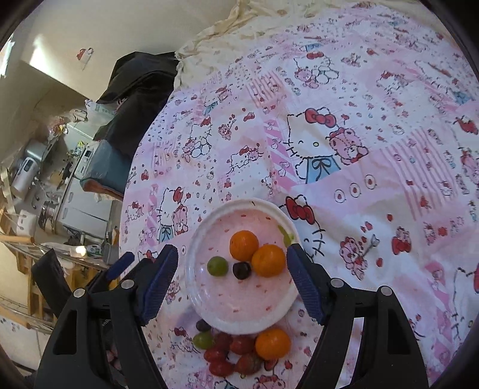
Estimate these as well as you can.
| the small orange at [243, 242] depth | 0.240 m |
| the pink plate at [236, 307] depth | 0.238 m |
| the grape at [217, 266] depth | 0.262 m |
